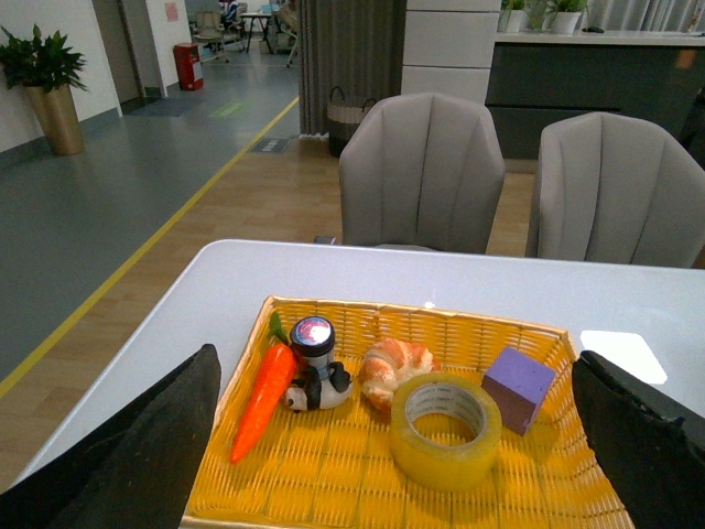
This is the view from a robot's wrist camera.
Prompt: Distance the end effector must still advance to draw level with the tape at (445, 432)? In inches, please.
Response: ~9.6 in

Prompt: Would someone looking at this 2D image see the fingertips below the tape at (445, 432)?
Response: no

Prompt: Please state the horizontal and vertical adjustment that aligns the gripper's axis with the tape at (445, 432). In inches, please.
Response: right 3.7 in, down 12.5 in

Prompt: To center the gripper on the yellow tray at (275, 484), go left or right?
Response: left

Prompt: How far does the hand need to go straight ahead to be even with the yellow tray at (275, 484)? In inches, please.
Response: ~7.2 in

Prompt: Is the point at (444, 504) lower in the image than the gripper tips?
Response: yes

